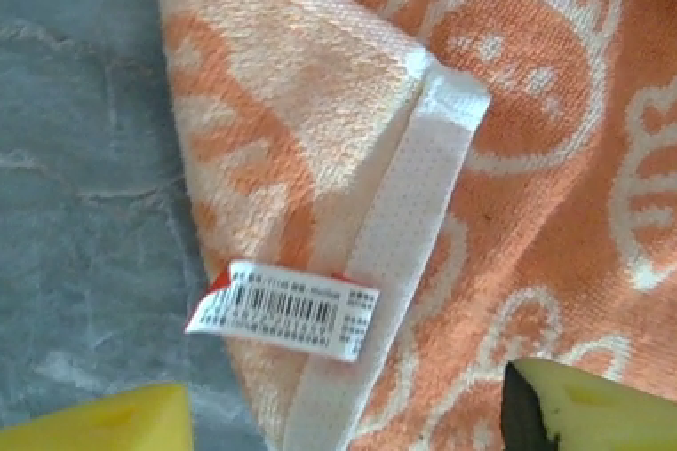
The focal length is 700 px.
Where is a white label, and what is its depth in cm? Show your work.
Location: (286, 304)
Edge pixels: (204, 295), (368, 325)
Apparent span = √((368 − 204)² + (325 − 295)²) = 167 px
Real span ≈ 3.5 cm
Distance from the camera = focal length × real span / apparent span = 700 × 3.5 / 167 = 14.7 cm
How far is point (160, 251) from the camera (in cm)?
15.6
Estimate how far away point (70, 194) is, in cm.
15.1
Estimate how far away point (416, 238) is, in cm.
15.2
